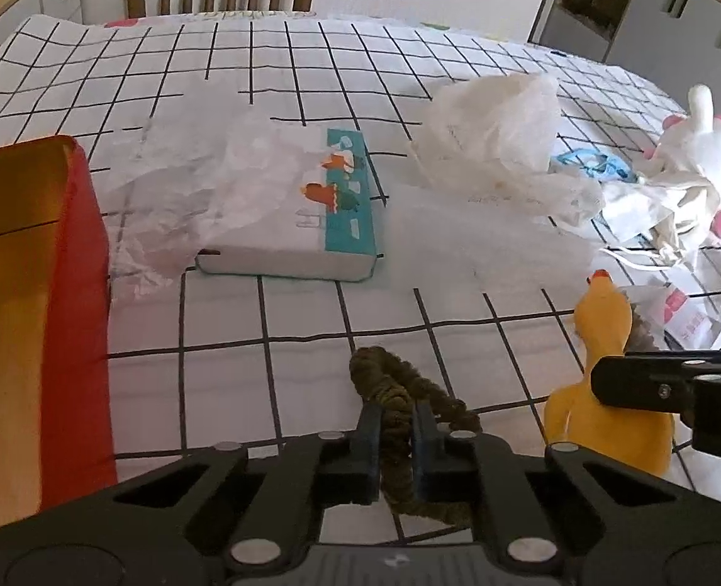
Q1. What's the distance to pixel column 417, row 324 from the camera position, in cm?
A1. Around 22 cm.

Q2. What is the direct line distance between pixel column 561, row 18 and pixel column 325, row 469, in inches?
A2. Estimated: 128 in.

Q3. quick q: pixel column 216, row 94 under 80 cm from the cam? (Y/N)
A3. Y

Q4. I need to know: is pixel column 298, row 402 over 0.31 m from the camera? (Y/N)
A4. N

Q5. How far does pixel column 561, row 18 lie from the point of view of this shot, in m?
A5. Maybe 2.46 m.

